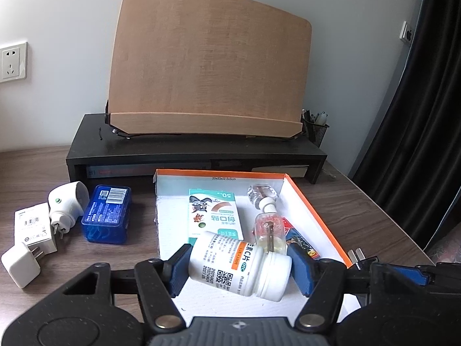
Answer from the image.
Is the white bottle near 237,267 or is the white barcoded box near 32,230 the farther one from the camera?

The white barcoded box

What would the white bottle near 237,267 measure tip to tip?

5.5 centimetres

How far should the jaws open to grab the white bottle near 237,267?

2.9 centimetres

